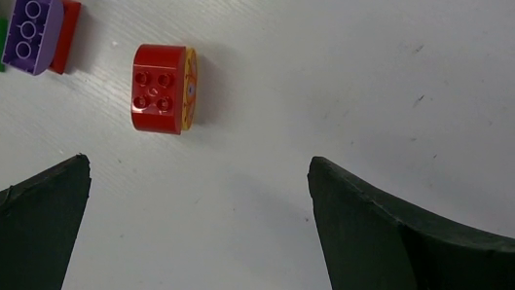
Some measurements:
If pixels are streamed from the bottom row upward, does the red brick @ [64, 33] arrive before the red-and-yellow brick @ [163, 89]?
No.
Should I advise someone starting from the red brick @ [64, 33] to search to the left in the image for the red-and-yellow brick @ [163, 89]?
No.
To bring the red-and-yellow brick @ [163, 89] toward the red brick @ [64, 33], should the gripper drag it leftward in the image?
Yes.
